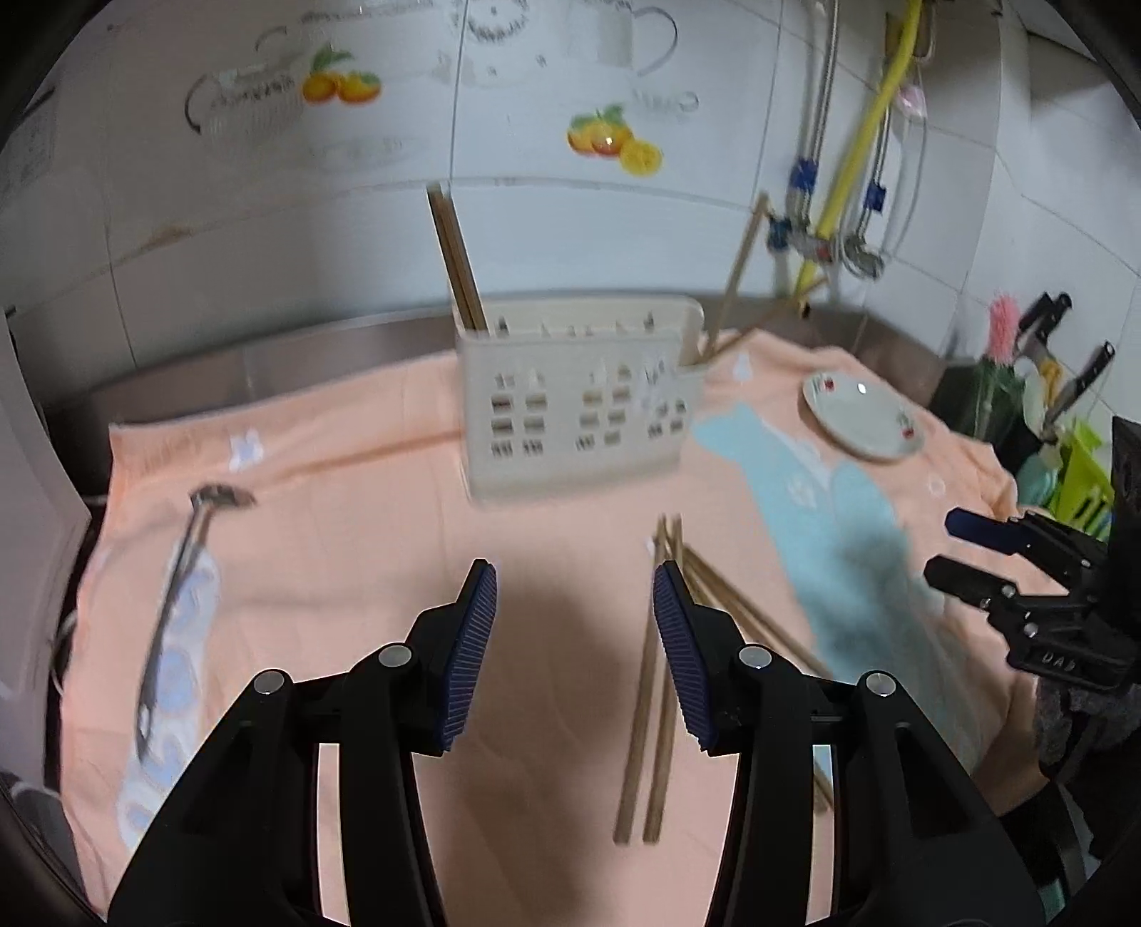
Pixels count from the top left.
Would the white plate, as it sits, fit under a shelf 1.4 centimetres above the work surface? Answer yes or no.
No.
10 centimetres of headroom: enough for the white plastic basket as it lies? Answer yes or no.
No.
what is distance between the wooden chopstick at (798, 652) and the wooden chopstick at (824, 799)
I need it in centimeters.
11.1
